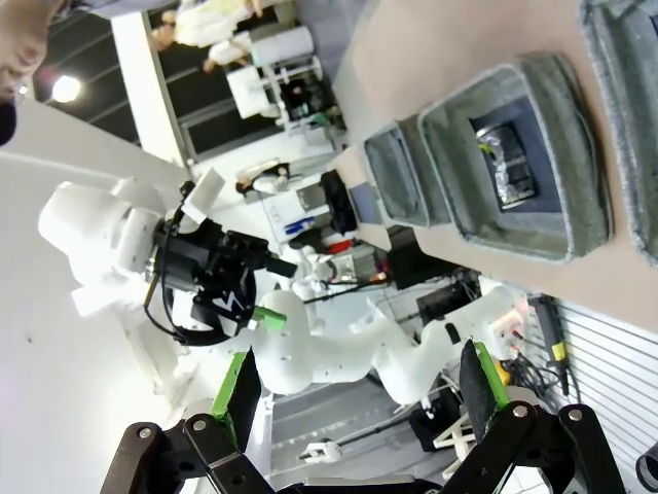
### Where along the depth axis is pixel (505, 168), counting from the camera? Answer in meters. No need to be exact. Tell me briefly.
0.4 m.

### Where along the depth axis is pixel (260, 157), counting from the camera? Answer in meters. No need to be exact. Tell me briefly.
6.0 m.

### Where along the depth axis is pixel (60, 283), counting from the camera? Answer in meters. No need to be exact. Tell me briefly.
1.9 m.

